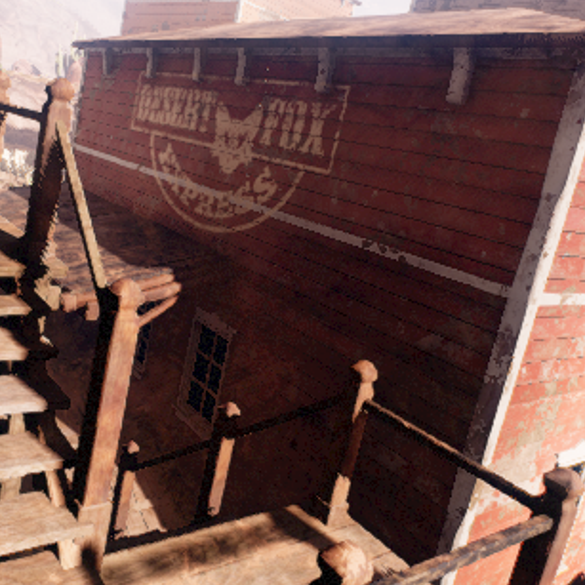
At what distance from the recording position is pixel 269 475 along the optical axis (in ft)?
25.7

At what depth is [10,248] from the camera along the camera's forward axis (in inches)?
155

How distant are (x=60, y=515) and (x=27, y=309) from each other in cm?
118

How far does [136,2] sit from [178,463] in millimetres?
26132

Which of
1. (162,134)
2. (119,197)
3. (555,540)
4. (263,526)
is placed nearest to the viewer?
(555,540)

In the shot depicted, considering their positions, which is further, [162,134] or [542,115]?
[162,134]

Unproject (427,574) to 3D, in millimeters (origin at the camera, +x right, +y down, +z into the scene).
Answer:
(517, 1121, 2677)

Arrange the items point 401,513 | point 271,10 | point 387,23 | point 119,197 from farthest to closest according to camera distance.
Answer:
1. point 271,10
2. point 119,197
3. point 387,23
4. point 401,513

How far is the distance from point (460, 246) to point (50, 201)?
3801mm

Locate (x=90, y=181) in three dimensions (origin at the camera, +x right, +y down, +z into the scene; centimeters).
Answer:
(-407, -223, 1161)

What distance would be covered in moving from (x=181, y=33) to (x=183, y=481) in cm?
744

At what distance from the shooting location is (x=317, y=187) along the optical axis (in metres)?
7.22

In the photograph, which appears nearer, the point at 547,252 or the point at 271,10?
the point at 547,252

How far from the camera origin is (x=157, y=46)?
371 inches

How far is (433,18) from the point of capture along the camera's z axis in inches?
297

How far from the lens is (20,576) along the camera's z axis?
9.57 feet

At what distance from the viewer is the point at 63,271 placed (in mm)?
3809

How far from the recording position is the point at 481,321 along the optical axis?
5805 millimetres

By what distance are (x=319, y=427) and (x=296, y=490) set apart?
88cm

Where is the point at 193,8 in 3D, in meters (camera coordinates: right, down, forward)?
(-4.46, -12.74, 25.95)

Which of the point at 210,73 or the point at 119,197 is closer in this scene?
the point at 210,73

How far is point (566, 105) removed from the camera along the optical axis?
17.1 feet

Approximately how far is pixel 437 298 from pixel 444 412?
1.06m
